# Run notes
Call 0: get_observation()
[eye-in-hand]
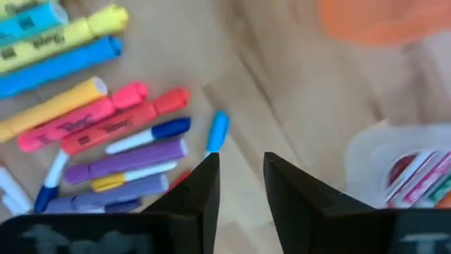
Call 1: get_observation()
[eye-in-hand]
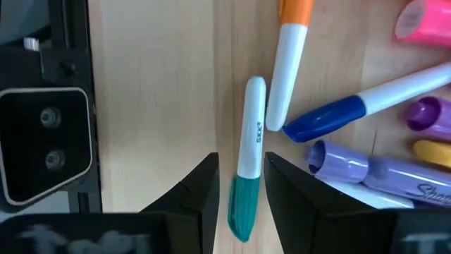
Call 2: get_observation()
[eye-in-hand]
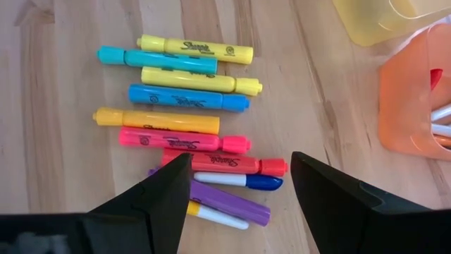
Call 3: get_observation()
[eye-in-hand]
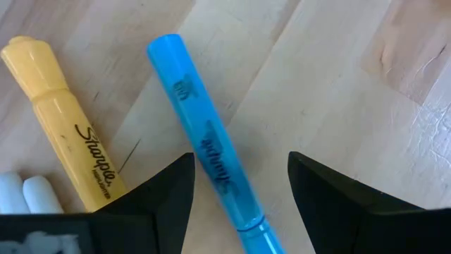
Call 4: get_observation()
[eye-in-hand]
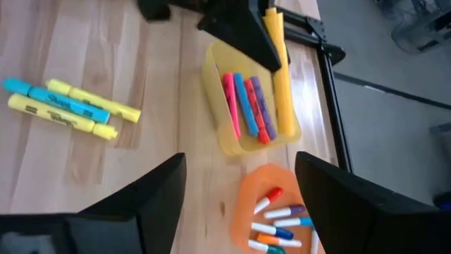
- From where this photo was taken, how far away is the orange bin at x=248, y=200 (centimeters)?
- 35.9 cm
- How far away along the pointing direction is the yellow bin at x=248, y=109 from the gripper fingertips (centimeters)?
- 30.2 cm
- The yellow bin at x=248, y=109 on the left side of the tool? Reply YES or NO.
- NO
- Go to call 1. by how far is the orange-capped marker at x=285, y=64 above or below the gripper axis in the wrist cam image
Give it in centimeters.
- 4.5 cm up
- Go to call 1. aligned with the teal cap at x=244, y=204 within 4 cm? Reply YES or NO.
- YES
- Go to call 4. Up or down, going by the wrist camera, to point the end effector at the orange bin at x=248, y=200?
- down
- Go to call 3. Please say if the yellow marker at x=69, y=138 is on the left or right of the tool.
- left
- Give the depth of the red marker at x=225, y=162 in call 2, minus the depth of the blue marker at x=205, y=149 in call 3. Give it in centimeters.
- 11.7 cm
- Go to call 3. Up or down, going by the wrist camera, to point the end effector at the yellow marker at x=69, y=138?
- up
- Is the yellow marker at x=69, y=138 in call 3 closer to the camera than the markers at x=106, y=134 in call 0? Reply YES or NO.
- YES
